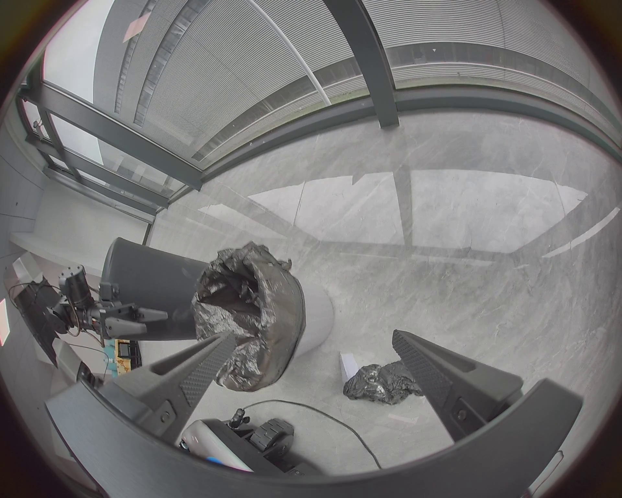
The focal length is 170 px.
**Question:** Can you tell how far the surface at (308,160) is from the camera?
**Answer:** 605 mm

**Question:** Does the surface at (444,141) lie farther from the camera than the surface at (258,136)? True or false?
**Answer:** False

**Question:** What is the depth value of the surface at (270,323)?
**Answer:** 186 mm

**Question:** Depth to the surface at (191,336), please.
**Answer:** 471 mm

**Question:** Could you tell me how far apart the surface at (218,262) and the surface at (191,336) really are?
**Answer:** 421 mm

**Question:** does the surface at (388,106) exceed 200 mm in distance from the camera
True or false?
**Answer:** True

